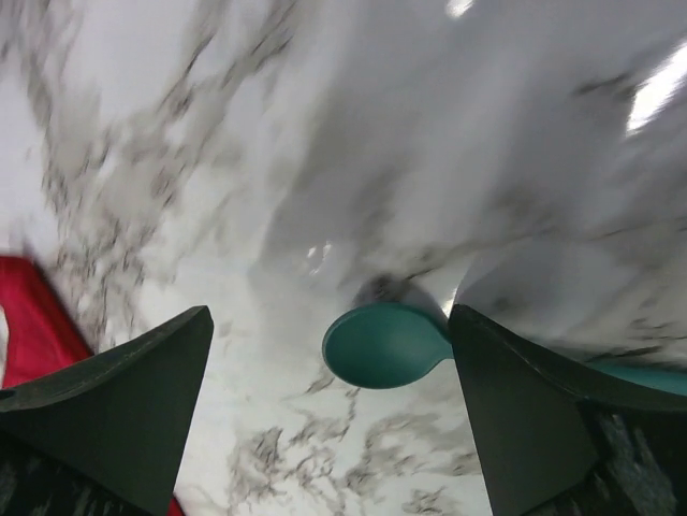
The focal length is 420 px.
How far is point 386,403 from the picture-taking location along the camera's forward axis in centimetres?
18.7

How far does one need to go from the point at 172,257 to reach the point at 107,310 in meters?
0.071

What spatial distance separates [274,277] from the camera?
0.172 metres

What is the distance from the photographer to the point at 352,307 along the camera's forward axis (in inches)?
6.52

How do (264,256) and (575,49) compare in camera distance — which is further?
(264,256)

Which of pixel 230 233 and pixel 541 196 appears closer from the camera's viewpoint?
pixel 541 196

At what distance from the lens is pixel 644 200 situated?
11.1 cm

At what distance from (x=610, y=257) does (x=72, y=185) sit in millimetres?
212

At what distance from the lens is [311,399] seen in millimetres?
204

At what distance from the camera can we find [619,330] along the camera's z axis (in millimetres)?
132

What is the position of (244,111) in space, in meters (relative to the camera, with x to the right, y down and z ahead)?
(-0.034, -0.049, 0.139)

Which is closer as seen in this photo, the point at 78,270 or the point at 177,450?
the point at 177,450

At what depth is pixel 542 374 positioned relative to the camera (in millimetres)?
85

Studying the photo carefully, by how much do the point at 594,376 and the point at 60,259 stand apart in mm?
241

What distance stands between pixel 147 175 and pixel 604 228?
16.3 centimetres

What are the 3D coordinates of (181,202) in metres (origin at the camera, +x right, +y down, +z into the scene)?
(-0.066, -0.023, 0.169)

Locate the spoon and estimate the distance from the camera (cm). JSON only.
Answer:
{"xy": [381, 344], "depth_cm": 15.8}

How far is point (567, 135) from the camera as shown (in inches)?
4.32
